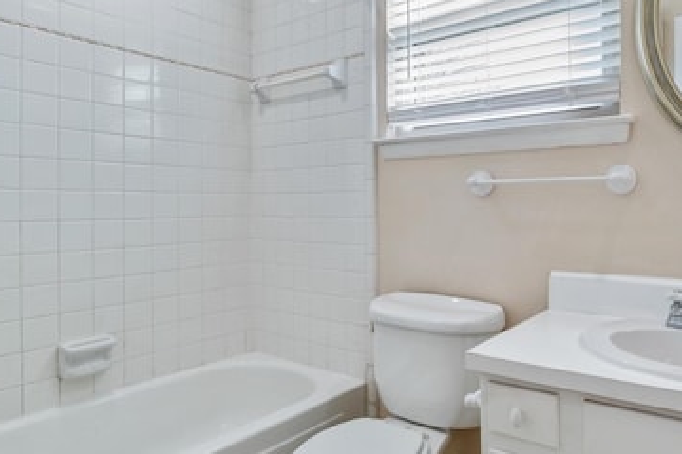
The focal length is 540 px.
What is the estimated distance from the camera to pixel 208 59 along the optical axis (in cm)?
250

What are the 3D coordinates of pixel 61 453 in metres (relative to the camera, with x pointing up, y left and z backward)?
(-0.76, 0.92, -2.06)

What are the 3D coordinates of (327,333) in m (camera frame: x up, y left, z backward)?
(-0.45, 0.04, -2.35)

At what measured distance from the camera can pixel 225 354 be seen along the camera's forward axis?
8.49 ft

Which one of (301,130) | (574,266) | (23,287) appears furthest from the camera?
(301,130)

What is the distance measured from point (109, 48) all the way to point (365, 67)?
96 centimetres

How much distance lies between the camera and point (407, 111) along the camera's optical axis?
2049mm

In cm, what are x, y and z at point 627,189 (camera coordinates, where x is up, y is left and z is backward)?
(11, -83, -146)

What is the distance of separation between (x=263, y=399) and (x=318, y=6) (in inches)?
67.2

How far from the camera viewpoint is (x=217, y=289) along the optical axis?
2.56 m

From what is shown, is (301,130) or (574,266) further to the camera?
(301,130)

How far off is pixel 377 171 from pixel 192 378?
1.15 metres

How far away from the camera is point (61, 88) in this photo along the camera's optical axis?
2.08 metres

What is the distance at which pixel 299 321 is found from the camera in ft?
8.13

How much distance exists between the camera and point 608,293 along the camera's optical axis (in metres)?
1.48

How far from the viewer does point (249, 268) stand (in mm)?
2686

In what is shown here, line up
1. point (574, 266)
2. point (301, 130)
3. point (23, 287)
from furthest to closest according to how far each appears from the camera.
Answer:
1. point (301, 130)
2. point (23, 287)
3. point (574, 266)

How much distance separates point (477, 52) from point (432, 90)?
0.23 m

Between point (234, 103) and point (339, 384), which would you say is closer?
point (339, 384)

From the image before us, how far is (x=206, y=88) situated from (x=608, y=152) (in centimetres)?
174

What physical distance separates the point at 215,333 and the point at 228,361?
0.46 ft

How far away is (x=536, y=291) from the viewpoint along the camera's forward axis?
168 centimetres

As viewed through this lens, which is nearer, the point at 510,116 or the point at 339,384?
the point at 510,116
